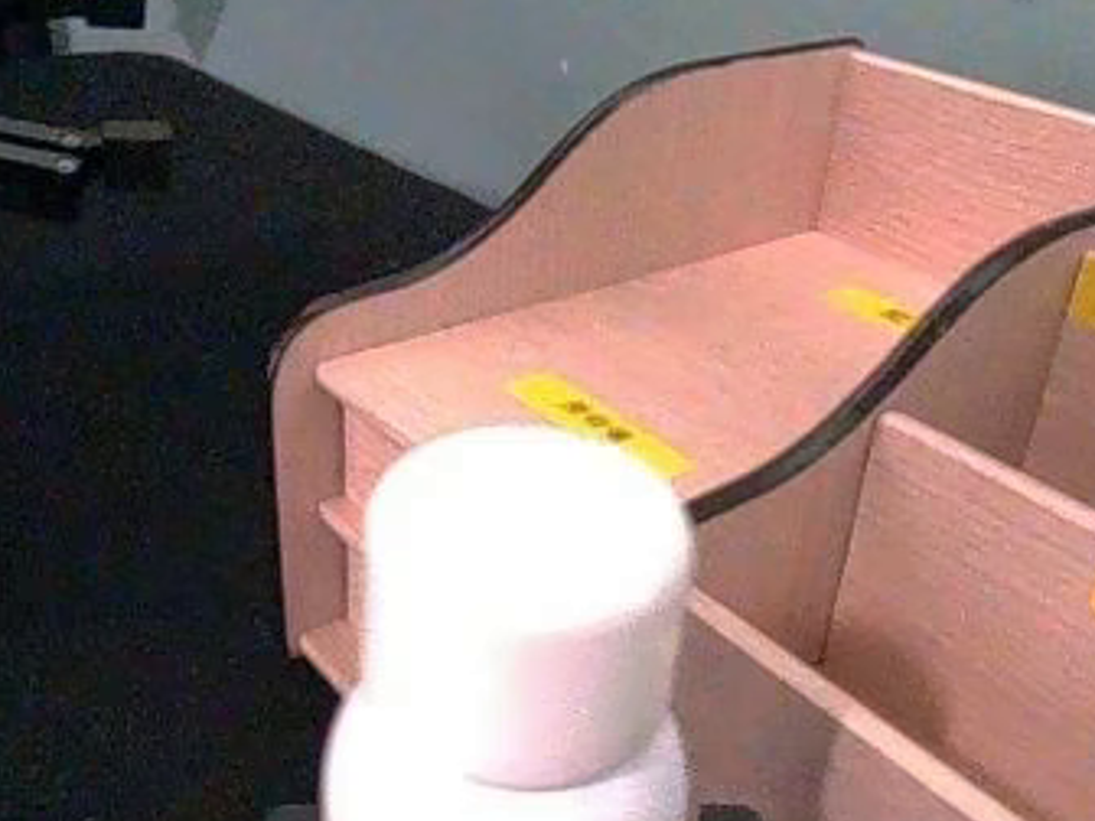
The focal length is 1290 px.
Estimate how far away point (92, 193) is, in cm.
62.8
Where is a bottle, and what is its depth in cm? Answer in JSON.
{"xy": [503, 786], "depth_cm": 13.4}
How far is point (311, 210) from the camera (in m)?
0.62
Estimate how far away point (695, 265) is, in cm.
35.9
